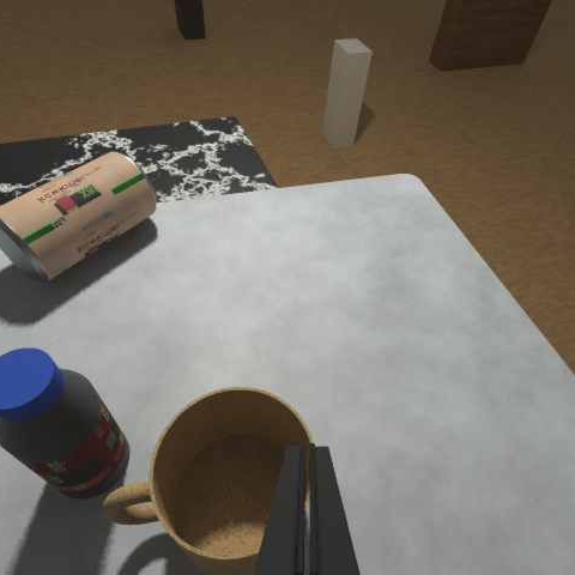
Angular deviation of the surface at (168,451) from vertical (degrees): 0
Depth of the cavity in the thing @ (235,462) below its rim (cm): 6.7
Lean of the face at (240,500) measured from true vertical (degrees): 90
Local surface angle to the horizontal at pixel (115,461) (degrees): 90
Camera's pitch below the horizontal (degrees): 50
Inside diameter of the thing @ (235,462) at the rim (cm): 7.9
